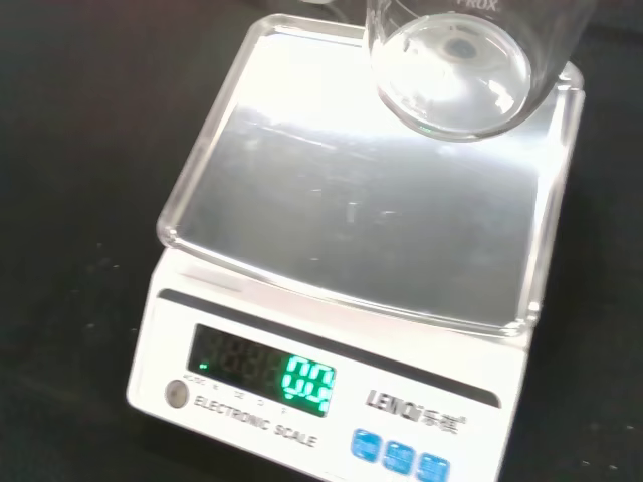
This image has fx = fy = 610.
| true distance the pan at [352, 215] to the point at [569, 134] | 118 millimeters. |
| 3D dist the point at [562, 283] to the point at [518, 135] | 88 millimeters. |
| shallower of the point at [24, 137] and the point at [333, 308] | The point at [333, 308]. |
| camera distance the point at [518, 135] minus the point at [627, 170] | -51 millimeters. |
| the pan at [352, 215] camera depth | 308 millimeters. |
